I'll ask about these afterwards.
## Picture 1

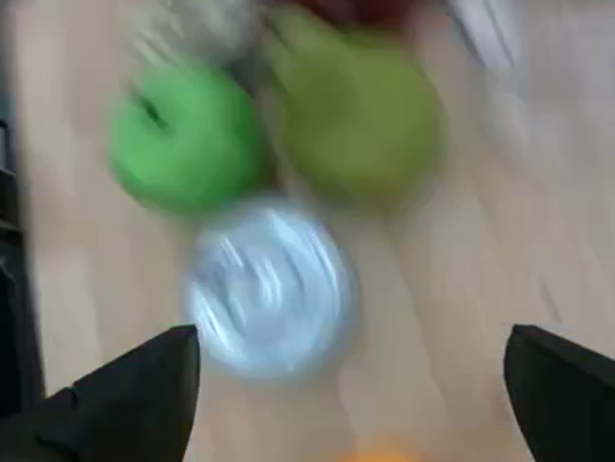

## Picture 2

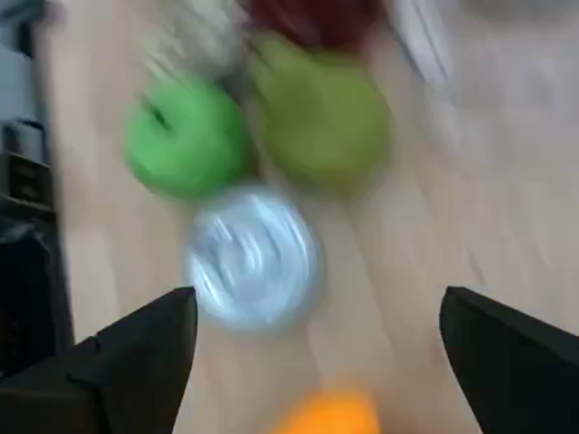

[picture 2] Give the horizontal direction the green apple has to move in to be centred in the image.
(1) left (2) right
2
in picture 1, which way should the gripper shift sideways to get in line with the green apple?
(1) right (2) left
2
